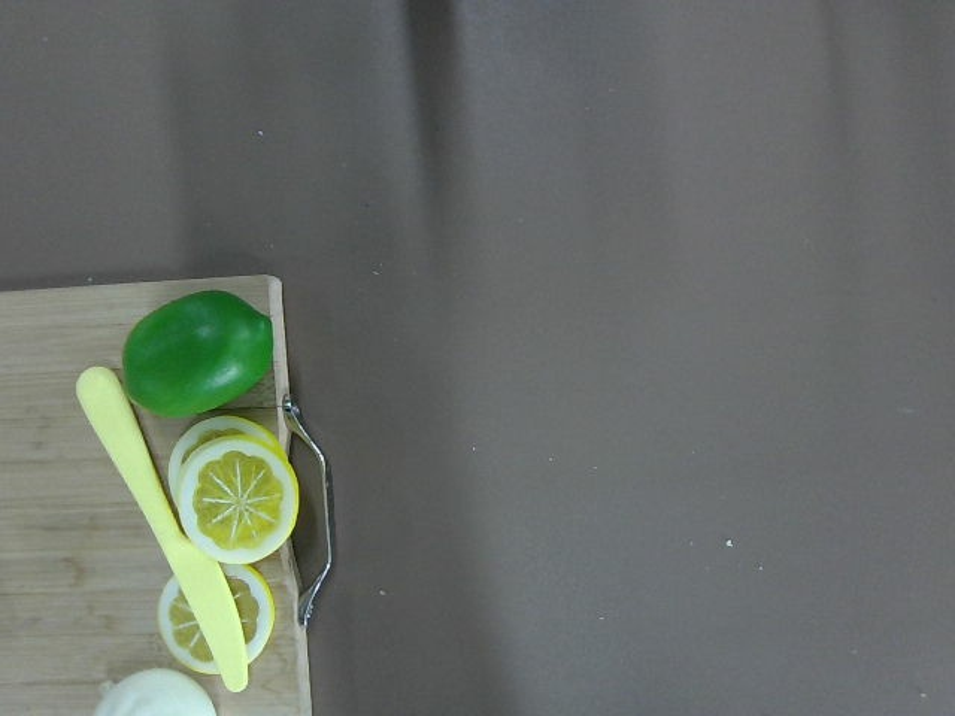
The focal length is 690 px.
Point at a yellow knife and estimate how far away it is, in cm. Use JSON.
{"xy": [108, 409], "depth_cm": 33.4}
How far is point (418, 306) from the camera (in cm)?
34.8
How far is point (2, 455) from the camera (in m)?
0.347
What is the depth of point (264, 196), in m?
0.350
